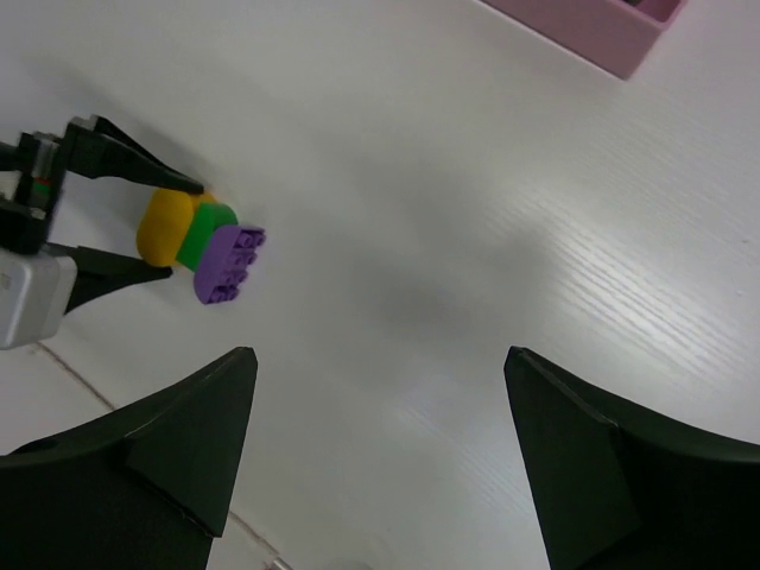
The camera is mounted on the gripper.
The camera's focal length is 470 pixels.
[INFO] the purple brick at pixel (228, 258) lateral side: Left.
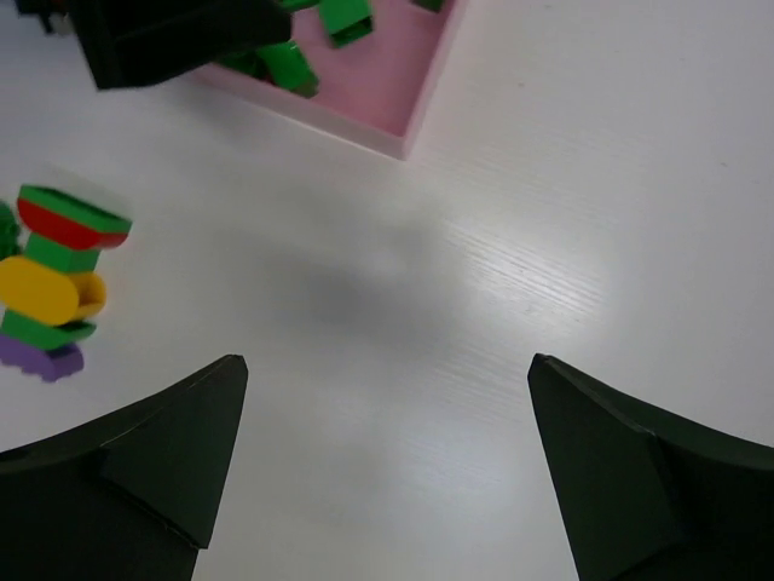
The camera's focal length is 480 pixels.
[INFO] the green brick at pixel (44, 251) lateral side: Left.
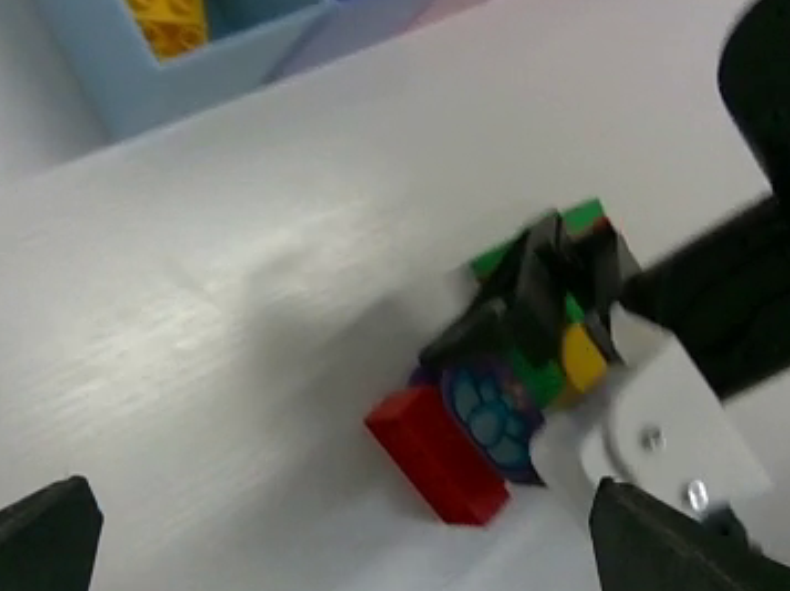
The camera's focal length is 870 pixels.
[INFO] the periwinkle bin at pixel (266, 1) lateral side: Left.
